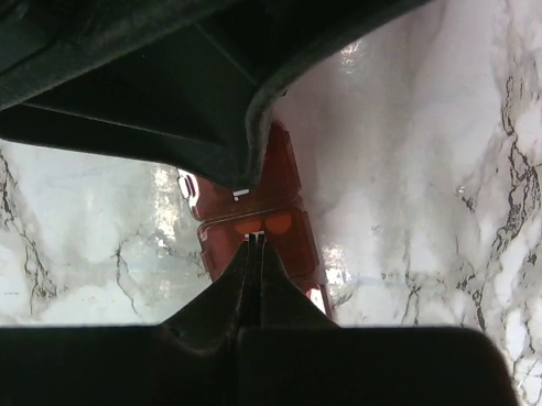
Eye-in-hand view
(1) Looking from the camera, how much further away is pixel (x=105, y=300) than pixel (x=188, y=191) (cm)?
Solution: That's about 2.9 centimeters.
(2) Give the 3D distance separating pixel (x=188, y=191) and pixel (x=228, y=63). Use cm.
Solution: It comes to 9.0 centimeters.
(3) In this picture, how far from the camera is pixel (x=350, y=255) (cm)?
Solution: It's about 17.6 centimeters away.
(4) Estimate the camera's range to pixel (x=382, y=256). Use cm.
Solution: Close to 17.5 centimeters.
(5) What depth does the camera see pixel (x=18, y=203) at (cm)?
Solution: Somewhere near 17.9 centimeters.
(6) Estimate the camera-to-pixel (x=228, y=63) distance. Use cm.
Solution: 7.6 centimeters or so.
